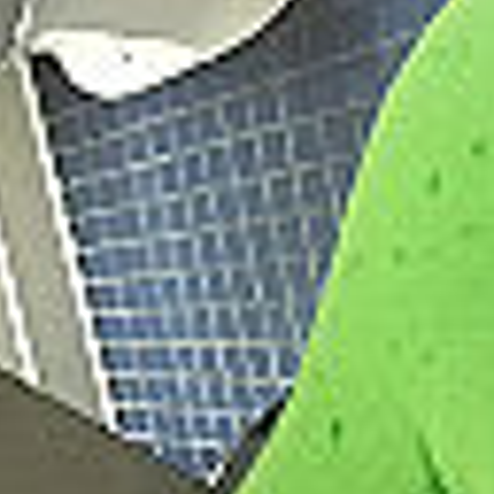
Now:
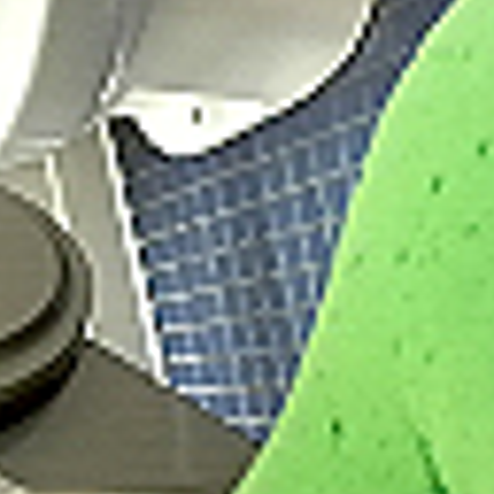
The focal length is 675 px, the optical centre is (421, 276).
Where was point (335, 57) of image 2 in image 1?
[274, 3]
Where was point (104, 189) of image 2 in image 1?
[24, 130]
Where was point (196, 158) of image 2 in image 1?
[118, 104]
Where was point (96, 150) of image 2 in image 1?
[14, 88]
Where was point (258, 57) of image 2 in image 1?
out of view
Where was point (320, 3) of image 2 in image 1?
out of view
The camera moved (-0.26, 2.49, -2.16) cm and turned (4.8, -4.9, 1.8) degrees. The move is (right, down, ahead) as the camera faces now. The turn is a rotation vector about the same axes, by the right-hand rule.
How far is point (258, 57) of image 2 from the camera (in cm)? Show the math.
In image 1: out of view, so can't triangulate
Depth: about 73.6 cm
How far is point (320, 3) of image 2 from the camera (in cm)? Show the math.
In image 1: out of view, so can't triangulate
Depth: about 72.7 cm
